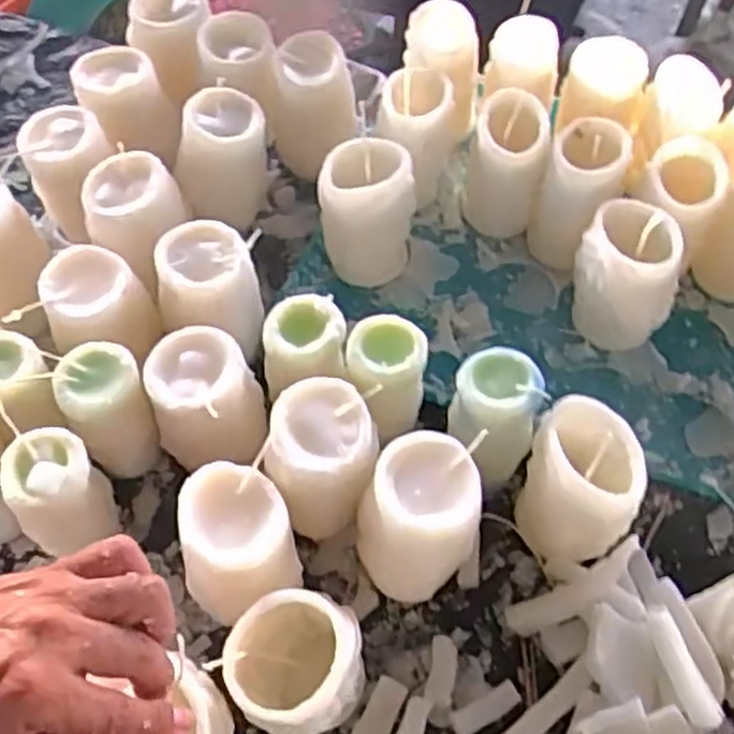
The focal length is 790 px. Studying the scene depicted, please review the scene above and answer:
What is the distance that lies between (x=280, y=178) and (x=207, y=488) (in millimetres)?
354

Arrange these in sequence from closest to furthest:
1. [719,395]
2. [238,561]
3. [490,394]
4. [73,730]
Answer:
1. [73,730]
2. [238,561]
3. [490,394]
4. [719,395]

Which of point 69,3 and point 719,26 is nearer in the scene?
point 69,3

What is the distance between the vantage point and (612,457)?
469mm

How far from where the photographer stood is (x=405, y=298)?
2.094 feet

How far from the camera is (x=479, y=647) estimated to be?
1.650ft

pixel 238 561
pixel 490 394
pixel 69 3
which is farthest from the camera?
pixel 69 3

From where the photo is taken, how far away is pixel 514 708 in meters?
0.472

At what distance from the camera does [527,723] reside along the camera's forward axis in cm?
45.6

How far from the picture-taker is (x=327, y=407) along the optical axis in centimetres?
47.1

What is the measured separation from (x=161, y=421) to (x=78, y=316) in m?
0.087

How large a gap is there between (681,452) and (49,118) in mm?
532

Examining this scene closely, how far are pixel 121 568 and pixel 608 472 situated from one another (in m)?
0.278

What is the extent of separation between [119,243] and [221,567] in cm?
25.0

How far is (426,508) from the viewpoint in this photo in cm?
44.0

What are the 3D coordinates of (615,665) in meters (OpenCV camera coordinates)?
(0.146, 0.175, 0.462)

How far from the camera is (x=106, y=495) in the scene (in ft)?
1.641

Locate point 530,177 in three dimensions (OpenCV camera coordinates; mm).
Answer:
(128, -148, 616)

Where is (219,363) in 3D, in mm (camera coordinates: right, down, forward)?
(-93, -2, 494)

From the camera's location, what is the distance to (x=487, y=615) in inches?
20.21

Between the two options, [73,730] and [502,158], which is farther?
[502,158]

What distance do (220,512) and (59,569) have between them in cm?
9.6
